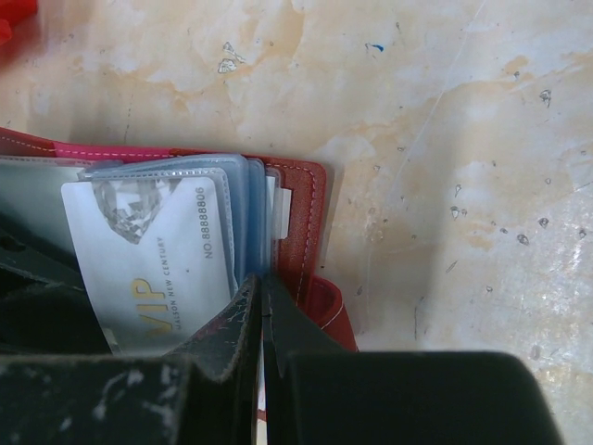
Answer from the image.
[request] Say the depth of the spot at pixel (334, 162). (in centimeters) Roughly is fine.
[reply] The camera is 15 cm from the spot at pixel (334, 162).
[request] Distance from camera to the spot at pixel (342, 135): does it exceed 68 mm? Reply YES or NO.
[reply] YES.
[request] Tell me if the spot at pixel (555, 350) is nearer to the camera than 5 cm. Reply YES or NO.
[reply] NO.
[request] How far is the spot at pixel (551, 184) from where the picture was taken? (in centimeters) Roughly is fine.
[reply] Looks like 12 cm.
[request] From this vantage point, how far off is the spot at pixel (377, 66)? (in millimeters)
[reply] That's 138 mm.
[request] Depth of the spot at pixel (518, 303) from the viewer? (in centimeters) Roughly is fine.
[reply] Roughly 13 cm from the viewpoint.
